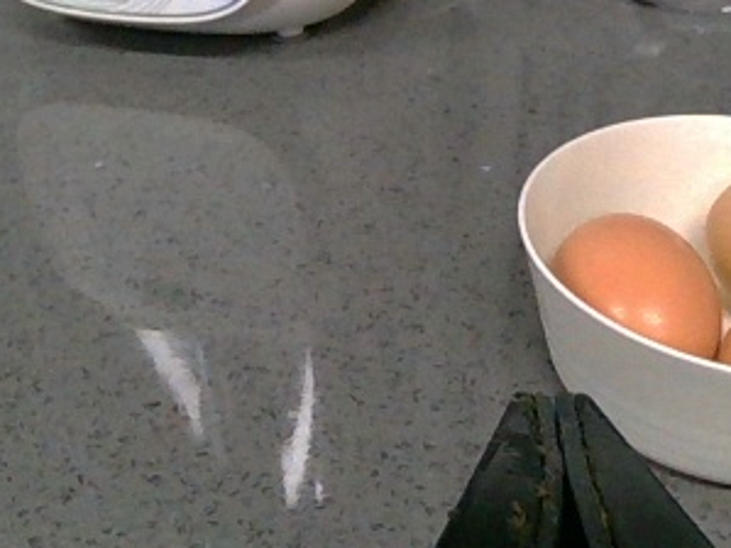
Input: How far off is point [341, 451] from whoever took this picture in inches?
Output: 9.7 inches
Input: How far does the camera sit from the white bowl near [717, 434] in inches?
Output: 8.2 inches
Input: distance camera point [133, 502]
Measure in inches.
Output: 9.3 inches
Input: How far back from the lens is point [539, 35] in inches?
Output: 18.3 inches
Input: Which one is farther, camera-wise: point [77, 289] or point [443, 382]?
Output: point [77, 289]
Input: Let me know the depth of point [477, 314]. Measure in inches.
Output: 11.3 inches
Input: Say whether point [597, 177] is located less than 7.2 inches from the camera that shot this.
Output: no
